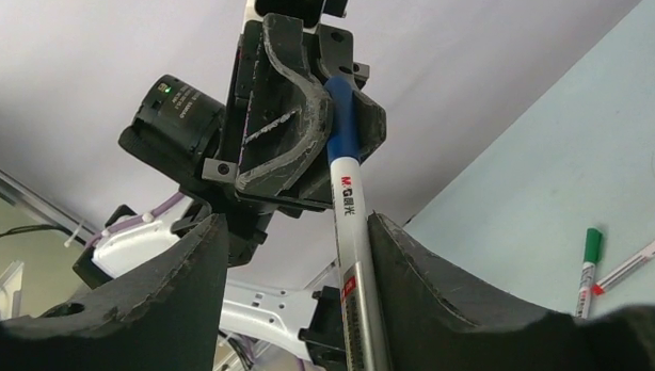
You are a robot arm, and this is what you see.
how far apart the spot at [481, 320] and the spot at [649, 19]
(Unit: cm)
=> 77.0 centimetres
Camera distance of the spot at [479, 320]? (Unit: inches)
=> 2.7 inches
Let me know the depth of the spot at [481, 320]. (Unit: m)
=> 0.067 metres
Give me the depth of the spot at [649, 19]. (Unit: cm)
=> 65.7 centimetres
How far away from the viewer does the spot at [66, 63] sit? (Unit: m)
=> 0.641 metres
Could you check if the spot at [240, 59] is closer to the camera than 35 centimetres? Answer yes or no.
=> yes
